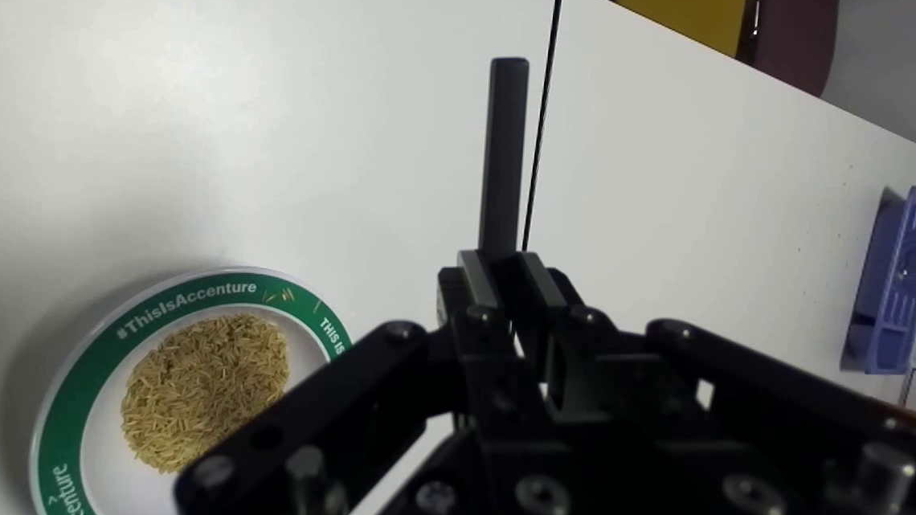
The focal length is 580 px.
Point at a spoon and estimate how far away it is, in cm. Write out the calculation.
Pixel: (504, 156)
Endpoints: (496, 258), (510, 57)
Size in the image = √((510 - 496)² + (258 - 57)²) = 201 px
Physical size ≈ 5.5 cm
Distance = focal length · physical size / size in the image = 580 · 5.5 / 201 = 15.9 cm
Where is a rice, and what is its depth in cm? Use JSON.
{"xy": [203, 388], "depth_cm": 32.1}
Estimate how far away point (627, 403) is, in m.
0.10
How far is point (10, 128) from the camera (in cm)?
26.8
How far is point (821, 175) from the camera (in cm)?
83.5
